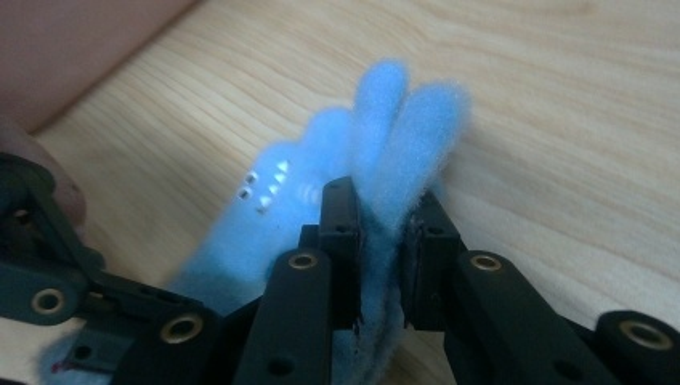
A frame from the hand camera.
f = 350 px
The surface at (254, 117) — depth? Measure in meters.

roughly 0.162 metres

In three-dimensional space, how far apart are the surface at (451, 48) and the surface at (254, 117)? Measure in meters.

roughly 0.094 metres

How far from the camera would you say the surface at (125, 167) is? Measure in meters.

roughly 0.166 metres

